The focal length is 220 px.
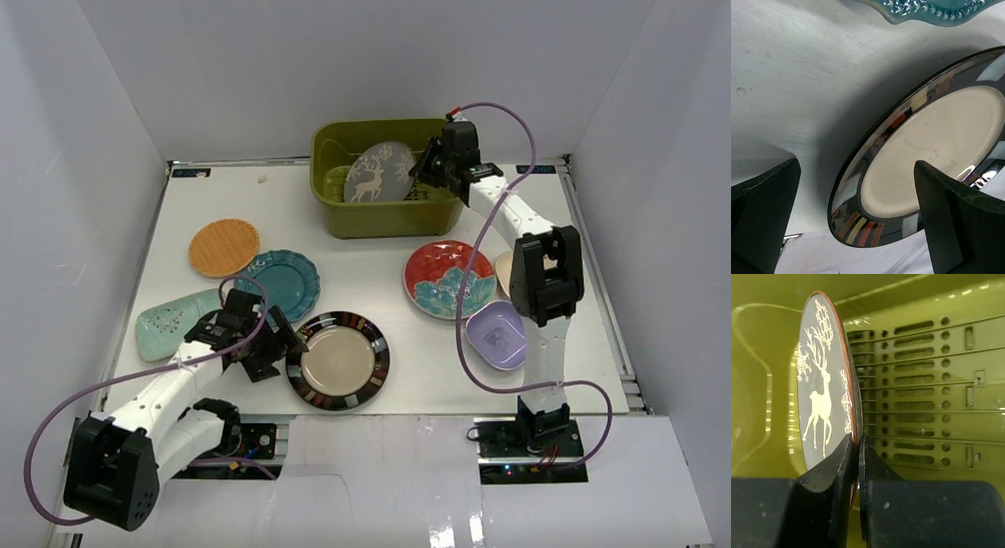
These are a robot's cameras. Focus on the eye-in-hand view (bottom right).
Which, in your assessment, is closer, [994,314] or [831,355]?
[831,355]

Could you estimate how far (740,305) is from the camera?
0.271 metres

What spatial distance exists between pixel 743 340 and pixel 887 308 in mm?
195

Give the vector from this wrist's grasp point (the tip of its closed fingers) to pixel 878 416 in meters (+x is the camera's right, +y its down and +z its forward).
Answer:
(0.021, -0.011, 0.142)

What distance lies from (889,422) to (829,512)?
0.232m

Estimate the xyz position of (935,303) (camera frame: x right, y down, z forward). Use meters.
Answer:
(0.077, -0.122, 0.254)

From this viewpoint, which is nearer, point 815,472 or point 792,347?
point 815,472

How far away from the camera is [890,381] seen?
28.4 cm

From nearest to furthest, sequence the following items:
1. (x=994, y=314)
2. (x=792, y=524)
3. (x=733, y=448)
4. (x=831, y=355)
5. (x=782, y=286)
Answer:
(x=792, y=524), (x=831, y=355), (x=994, y=314), (x=782, y=286), (x=733, y=448)

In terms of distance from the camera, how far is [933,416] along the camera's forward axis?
0.833 ft

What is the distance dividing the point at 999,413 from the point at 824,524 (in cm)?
21.9

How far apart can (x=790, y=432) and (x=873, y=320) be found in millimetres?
213

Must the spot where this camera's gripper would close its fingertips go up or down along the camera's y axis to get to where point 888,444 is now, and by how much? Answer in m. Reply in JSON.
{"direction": "down", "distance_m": 0.023}

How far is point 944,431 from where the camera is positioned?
24.6cm

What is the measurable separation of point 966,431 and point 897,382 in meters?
0.098

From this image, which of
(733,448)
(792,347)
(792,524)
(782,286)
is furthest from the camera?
(792,347)

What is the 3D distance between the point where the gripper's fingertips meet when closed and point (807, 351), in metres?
0.135

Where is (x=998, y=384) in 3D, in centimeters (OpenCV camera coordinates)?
(12.9, -2.7, 22.0)

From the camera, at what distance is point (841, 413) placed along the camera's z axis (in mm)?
165

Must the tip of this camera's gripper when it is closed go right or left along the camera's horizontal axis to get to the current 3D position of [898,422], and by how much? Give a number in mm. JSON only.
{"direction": "right", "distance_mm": 45}

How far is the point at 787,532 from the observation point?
1.17 inches

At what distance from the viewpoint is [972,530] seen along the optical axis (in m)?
0.030

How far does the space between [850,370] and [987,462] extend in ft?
0.566

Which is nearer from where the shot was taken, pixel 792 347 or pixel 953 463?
pixel 953 463

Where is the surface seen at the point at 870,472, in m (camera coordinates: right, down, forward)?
(0.001, 0.023, 0.083)

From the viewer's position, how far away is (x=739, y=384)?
0.301 meters

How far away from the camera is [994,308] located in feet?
0.732
